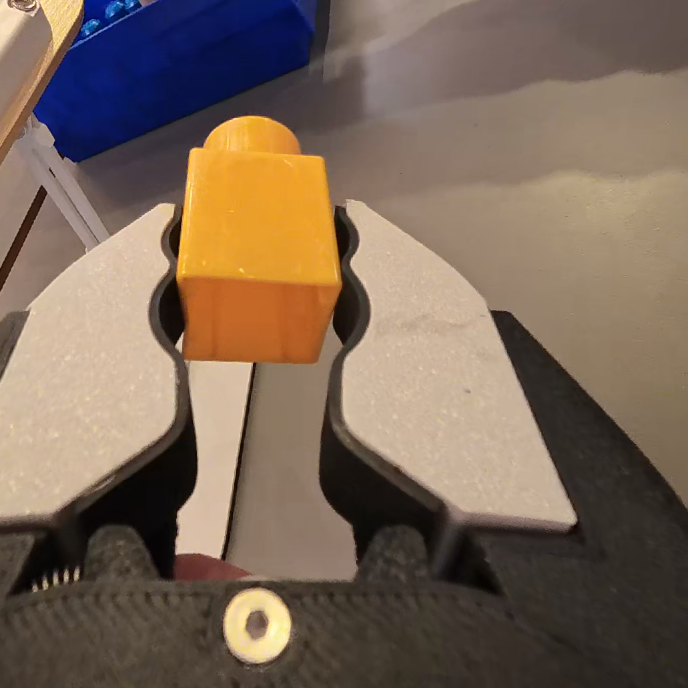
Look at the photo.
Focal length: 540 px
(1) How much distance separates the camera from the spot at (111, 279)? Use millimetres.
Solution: ~92 mm
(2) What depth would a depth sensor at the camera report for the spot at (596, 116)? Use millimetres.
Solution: ~267 mm
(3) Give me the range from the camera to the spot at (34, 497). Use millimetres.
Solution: ~62 mm
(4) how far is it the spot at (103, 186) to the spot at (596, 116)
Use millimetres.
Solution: ~378 mm
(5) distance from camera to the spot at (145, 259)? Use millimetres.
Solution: ~98 mm
